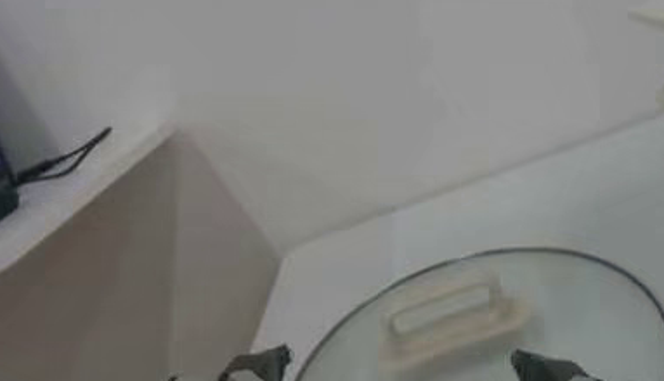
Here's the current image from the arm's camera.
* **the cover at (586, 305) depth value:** 0.393m
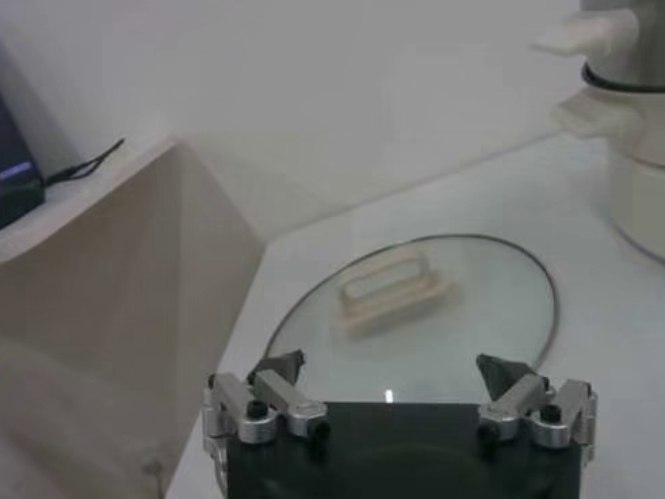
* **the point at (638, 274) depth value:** 0.336m
